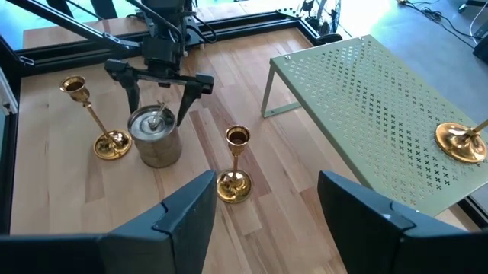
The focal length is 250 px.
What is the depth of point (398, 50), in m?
2.203
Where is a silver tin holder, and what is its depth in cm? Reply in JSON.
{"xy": [155, 136], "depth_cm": 38.9}
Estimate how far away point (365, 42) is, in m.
0.474
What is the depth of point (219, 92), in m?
0.573
